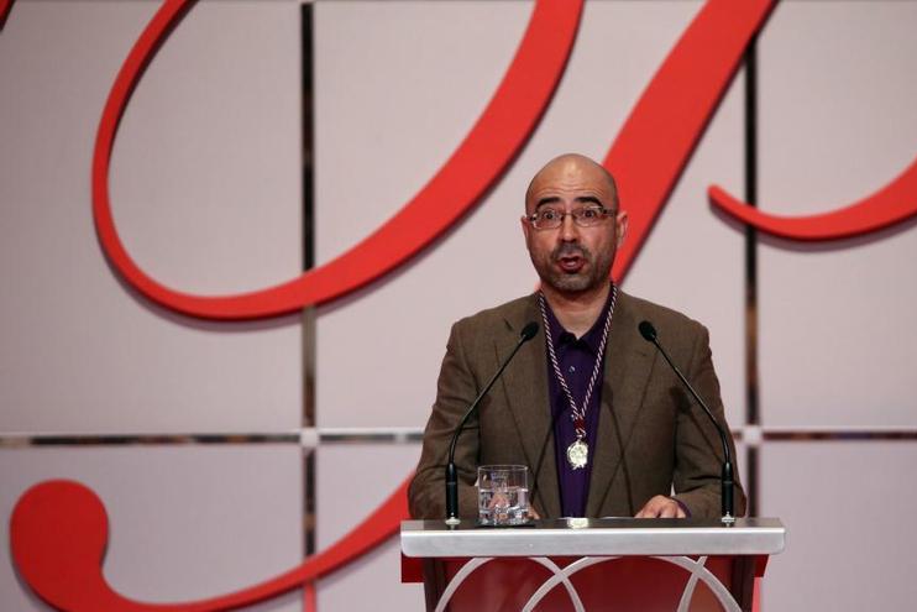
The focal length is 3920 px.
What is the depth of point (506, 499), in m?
6.139
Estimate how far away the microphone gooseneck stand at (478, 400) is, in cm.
615.9
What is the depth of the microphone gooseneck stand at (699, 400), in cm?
616.9
